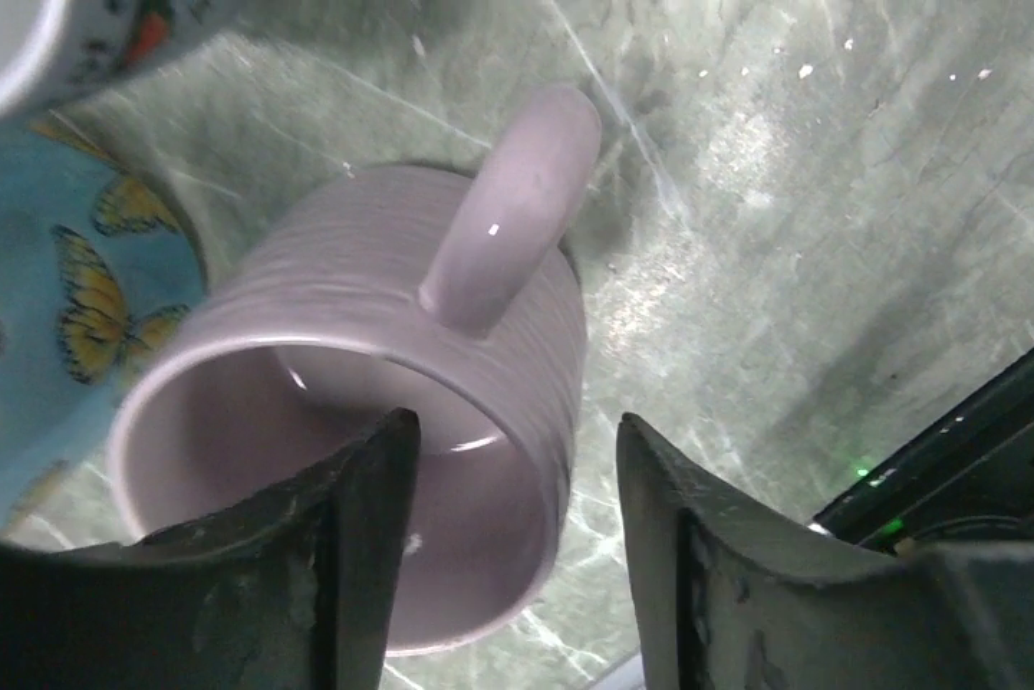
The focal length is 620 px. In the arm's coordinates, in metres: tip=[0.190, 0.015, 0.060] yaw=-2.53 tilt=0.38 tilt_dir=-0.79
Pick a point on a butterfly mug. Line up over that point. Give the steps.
Butterfly mug: pixel (66, 269)
Going straight down, the gripper lands at: (534, 319)
Offset right in the image ≈ -0.103 m
Offset up in the image ≈ 0.034 m
Image right, in the arm's axes = (cos(yaw), sin(yaw)) = (cos(-2.53), sin(-2.53)) = (-0.819, -0.574)
Image up, in the arm's axes = (-sin(yaw), cos(yaw)) = (0.574, -0.819)
Move = offset right * image right + offset up * image up = -0.103 * (-0.819, -0.574) + 0.034 * (0.574, -0.819) = (0.104, 0.031) m
New position = tip + move = (0.190, 0.015) + (0.104, 0.031) = (0.294, 0.046) m
Distance to move = sqrt(0.104^2 + 0.031^2) = 0.109 m
Lined up before the move (within 0.02 m)? 0.109 >= 0.02, so no
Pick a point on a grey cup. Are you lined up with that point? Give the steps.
Grey cup: pixel (401, 302)
Going straight down, the gripper lands at: (534, 319)
Offset right in the image ≈ -0.018 m
Offset up in the image ≈ 0.040 m
Image right, in the arm's axes = (cos(yaw), sin(yaw)) = (cos(-2.53), sin(-2.53)) = (-0.819, -0.574)
Image up, in the arm's axes = (-sin(yaw), cos(yaw)) = (0.574, -0.819)
Move = offset right * image right + offset up * image up = -0.018 * (-0.819, -0.574) + 0.040 * (0.574, -0.819) = (0.038, -0.022) m
New position = tip + move = (0.190, 0.015) + (0.038, -0.022) = (0.228, -0.007) m
Distance to move = sqrt(0.038^2 + (-0.022)^2) = 0.044 m
Lined up (within 0.02 m)? 0.044 >= 0.02, so no
